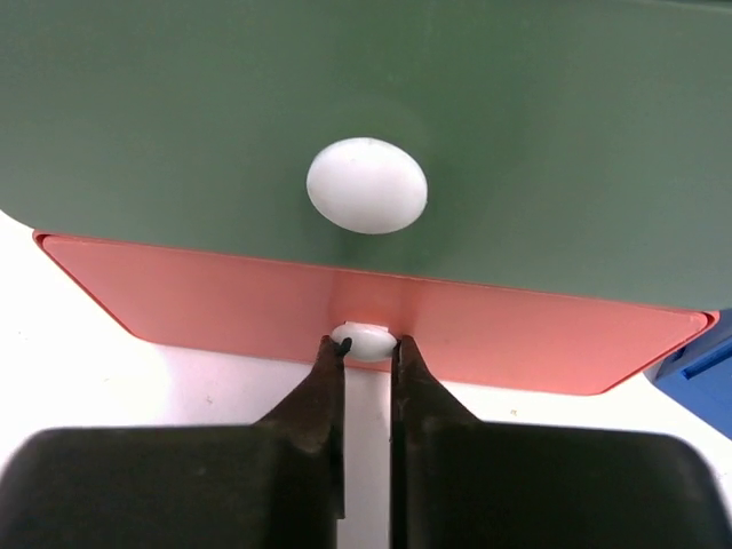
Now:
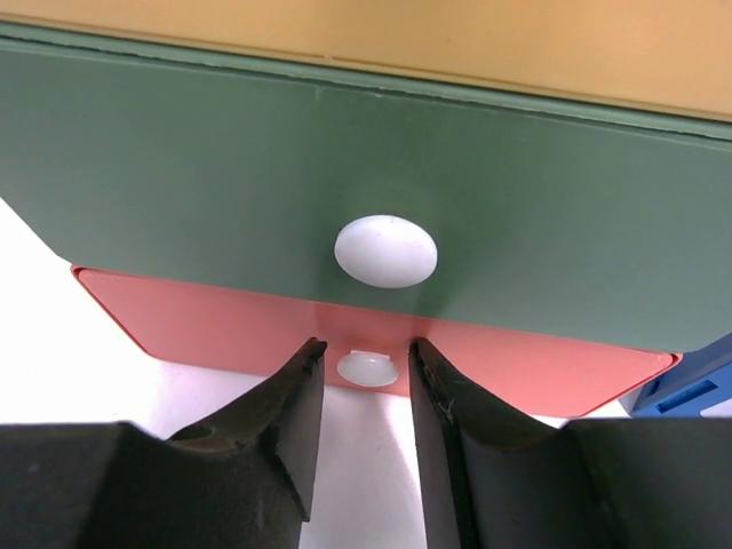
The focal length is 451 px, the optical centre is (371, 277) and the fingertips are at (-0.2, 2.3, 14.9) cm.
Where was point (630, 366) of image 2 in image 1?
[656, 330]
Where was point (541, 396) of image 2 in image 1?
[555, 371]
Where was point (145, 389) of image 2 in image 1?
[153, 378]
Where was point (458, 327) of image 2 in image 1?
[456, 288]
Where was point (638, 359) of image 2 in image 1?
[665, 321]
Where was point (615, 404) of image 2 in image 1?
[640, 376]
